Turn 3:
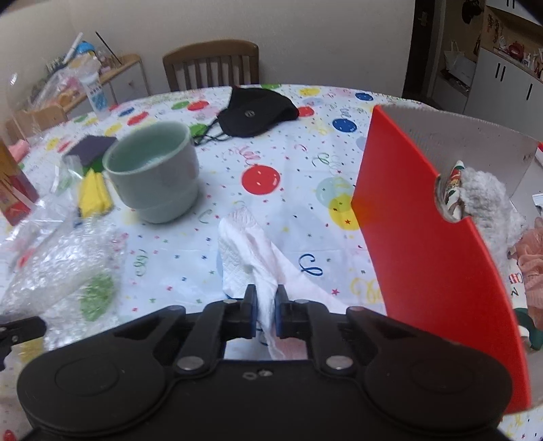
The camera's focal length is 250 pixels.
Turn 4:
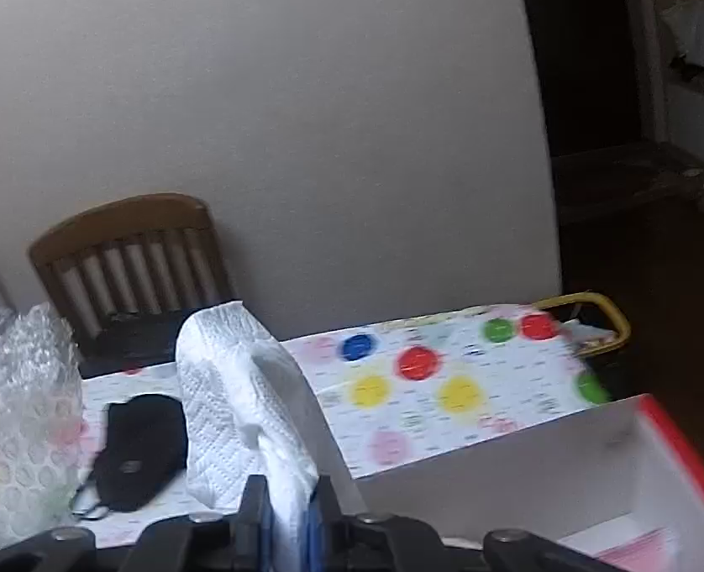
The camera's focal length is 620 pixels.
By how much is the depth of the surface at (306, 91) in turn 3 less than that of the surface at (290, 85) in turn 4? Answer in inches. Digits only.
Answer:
30.1
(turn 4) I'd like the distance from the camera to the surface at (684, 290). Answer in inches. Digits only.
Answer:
71.8
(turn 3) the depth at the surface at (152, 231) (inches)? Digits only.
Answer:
9.1
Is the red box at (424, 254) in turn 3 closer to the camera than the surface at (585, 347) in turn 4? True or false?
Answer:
true
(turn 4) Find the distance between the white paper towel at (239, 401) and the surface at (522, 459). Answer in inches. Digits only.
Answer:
9.9
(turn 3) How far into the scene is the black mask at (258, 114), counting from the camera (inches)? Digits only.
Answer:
13.1
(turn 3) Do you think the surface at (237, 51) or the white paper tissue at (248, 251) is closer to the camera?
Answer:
white paper tissue at (248, 251)
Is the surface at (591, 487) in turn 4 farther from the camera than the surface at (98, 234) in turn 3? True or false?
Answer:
true
